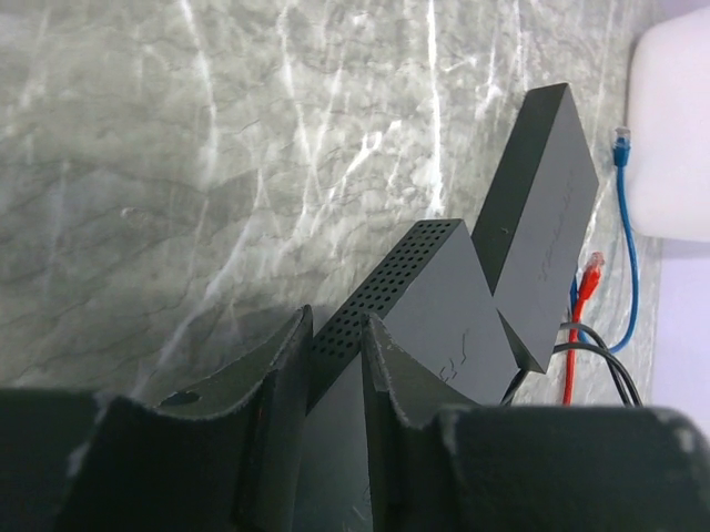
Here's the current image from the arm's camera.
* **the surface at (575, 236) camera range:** 29.7cm
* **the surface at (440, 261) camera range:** 18.0cm
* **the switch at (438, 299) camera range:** 18.1cm
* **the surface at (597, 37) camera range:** 37.9cm
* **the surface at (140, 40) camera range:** 11.6cm
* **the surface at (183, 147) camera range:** 12.6cm
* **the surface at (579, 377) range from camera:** 41.3cm
